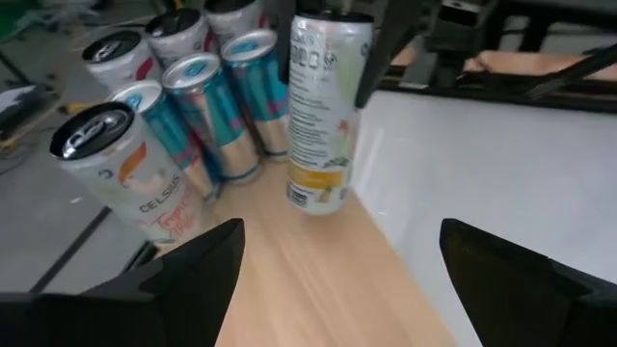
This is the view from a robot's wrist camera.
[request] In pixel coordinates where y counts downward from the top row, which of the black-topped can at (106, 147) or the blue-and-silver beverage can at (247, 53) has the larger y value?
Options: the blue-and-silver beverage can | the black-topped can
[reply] the black-topped can
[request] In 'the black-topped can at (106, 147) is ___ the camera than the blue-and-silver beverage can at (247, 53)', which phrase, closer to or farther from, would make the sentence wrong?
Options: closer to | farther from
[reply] farther from
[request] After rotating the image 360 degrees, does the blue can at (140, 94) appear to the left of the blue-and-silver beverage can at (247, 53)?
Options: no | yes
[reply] yes
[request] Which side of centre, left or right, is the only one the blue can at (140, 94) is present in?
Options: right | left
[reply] left
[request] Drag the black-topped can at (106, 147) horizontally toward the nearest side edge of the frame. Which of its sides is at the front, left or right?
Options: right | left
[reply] left
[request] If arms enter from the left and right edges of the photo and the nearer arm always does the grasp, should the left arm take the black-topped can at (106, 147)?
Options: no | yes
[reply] yes
